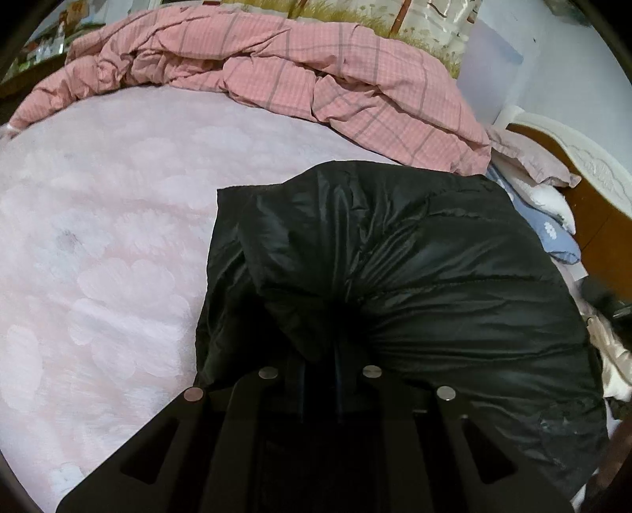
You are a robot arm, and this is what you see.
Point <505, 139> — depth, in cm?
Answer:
55 centimeters
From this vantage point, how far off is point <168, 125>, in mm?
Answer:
277 millimeters
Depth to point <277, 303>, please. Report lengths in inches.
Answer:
4 inches
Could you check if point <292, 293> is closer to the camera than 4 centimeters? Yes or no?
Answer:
no
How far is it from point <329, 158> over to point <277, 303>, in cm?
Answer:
29 centimeters
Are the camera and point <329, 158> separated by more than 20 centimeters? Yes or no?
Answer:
yes
